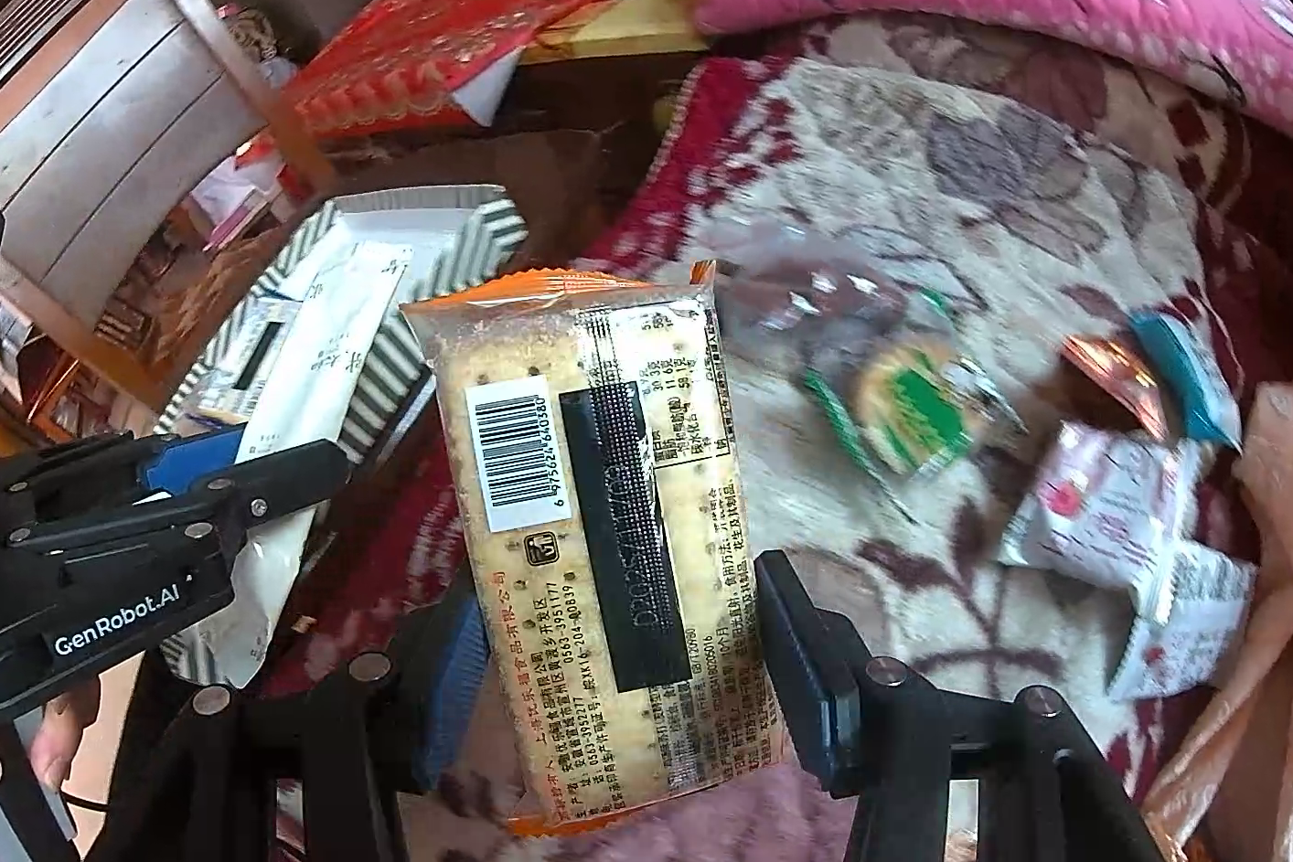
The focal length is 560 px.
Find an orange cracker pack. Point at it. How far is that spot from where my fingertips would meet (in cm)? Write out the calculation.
Where the fingertips would meet: pixel (626, 566), depth ≈ 12.9 cm
Orange cracker pack: pixel (603, 504), depth ≈ 9.9 cm
Forward = object depth − fingertip depth = 9.9 − 12.9 = -3.0 cm
Right of the fingertips ≈ -0.4 cm
Down from the fingertips ≈ -2.0 cm
Total distance = √(forward² + right² + down²) = √((-3.0)² + (-0.4)² + (-2.0)²) = 3.6 cm
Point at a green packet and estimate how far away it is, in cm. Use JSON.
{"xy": [905, 403], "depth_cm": 17.9}
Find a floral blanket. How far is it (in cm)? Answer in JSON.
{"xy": [997, 239], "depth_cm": 23.8}
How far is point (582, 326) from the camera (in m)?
0.102
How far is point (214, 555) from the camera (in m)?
0.095
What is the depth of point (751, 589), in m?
0.103
